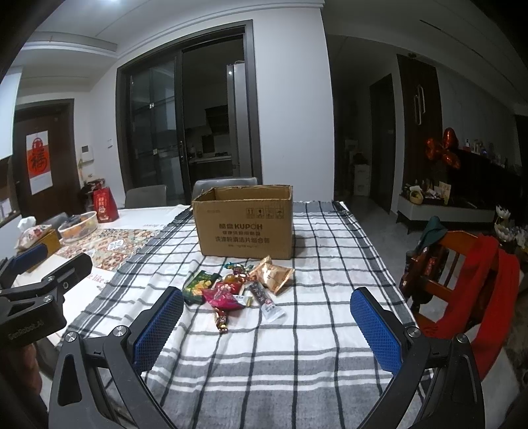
Question: Tell me if the cardboard box at (239, 221) would slide into a 100 mm opening without touching the sides.
Answer: nope

